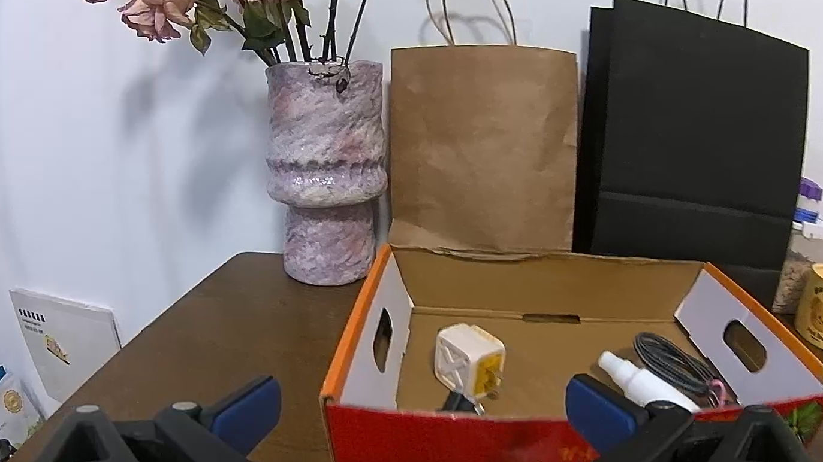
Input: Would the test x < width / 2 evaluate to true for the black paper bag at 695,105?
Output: no
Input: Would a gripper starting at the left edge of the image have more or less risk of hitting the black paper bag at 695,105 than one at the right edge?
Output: less
